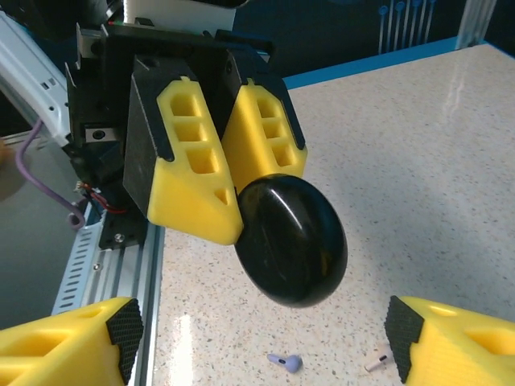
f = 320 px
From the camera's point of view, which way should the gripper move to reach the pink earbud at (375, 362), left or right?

right

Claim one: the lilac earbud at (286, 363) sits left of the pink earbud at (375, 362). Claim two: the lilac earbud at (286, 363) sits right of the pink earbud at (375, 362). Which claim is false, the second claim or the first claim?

the second claim

